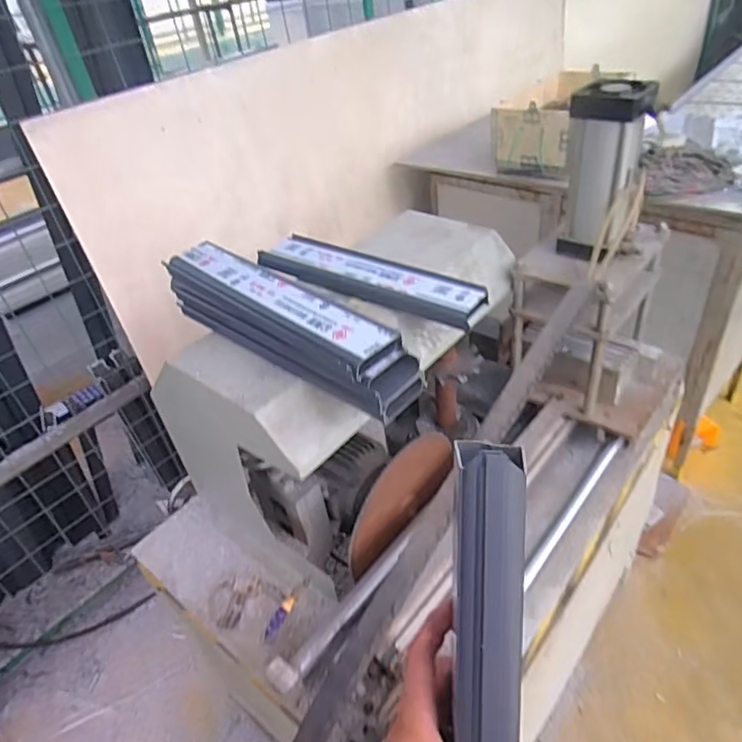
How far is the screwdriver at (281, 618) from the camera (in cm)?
75.8
